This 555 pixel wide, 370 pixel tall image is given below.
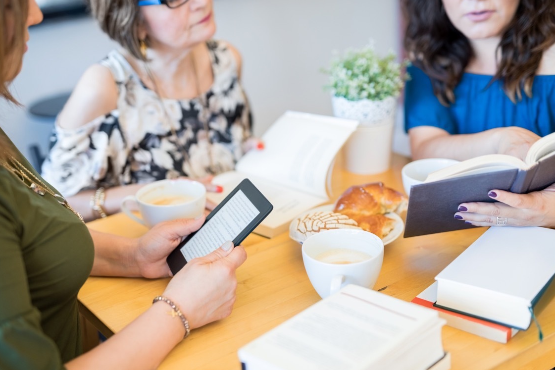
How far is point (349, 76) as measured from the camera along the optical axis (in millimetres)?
1437

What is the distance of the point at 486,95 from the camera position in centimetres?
158

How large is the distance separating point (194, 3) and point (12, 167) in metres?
0.81

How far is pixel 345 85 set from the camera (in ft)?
4.74

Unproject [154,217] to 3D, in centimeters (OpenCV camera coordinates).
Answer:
(-25, 7, 117)

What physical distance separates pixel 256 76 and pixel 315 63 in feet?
1.21

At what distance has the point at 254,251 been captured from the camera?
113 centimetres

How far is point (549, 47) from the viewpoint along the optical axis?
1.48m

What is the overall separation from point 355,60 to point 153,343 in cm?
92

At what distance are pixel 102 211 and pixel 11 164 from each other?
1.78 ft

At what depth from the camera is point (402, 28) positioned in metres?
3.34

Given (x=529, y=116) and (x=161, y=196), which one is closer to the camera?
(x=161, y=196)

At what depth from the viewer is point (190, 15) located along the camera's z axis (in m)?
1.54

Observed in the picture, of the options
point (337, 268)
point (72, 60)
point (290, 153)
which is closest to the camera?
point (337, 268)

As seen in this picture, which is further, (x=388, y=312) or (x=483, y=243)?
(x=483, y=243)

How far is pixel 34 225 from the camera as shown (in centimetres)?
80

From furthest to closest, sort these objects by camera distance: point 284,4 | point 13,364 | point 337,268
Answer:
point 284,4
point 337,268
point 13,364

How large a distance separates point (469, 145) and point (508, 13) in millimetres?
376

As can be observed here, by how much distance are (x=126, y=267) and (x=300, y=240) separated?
33 cm

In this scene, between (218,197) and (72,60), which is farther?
(72,60)

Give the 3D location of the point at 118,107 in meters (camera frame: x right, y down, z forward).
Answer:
(-0.44, -0.21, 1.56)

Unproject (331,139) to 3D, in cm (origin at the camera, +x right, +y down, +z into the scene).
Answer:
(13, -11, 141)

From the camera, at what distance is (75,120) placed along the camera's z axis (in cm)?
148
